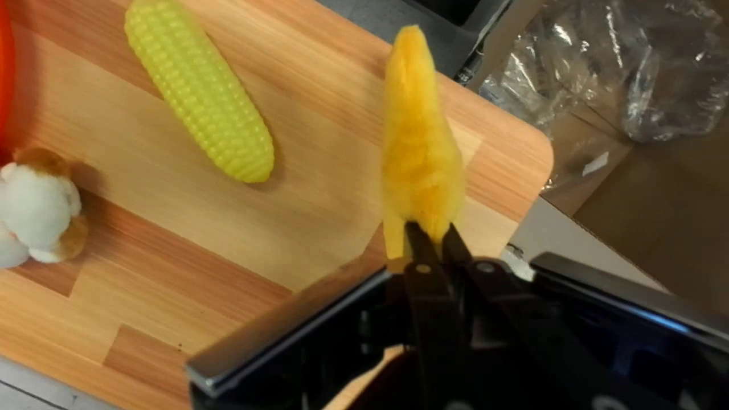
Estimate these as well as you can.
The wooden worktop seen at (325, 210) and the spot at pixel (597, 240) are 14.1 in apart.
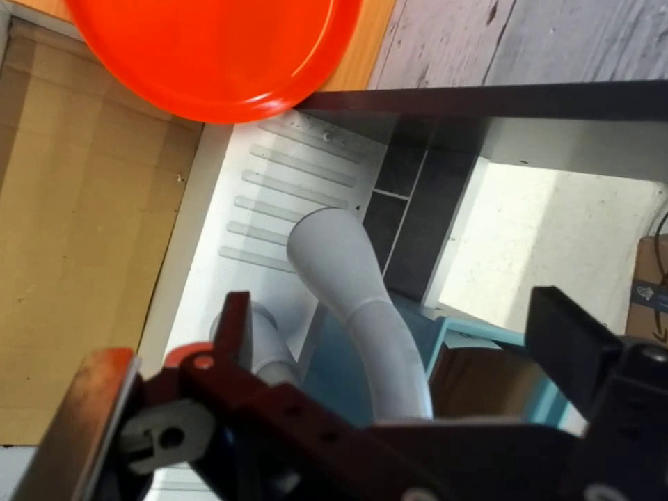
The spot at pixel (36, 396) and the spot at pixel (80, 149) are 8.1 in apart.
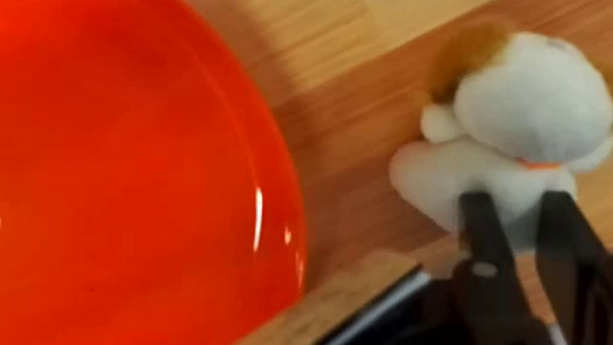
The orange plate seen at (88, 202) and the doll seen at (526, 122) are 4.7 in apart.
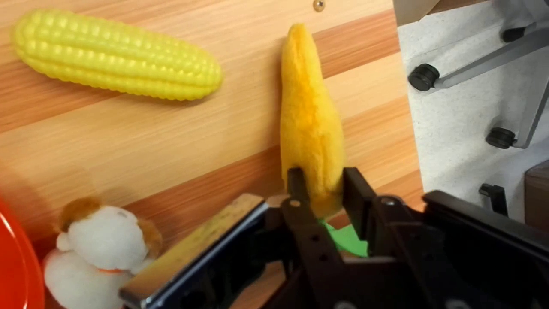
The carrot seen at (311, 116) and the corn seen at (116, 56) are 3.8 in apart.
